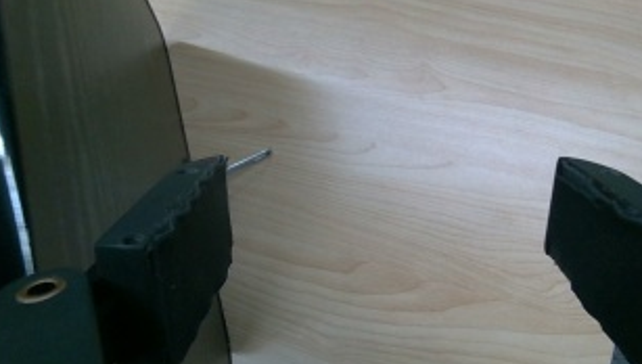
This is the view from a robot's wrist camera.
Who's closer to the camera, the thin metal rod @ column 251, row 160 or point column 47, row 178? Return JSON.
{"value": "point column 47, row 178"}
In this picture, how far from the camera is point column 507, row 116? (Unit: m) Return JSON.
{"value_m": 0.362}
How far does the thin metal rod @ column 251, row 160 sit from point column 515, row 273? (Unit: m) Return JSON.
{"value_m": 0.237}
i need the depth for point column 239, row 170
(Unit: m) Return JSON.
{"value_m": 0.404}
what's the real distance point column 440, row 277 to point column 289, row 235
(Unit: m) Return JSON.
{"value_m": 0.128}
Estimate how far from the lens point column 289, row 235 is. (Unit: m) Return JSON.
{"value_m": 0.389}
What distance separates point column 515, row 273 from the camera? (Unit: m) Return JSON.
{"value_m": 0.349}
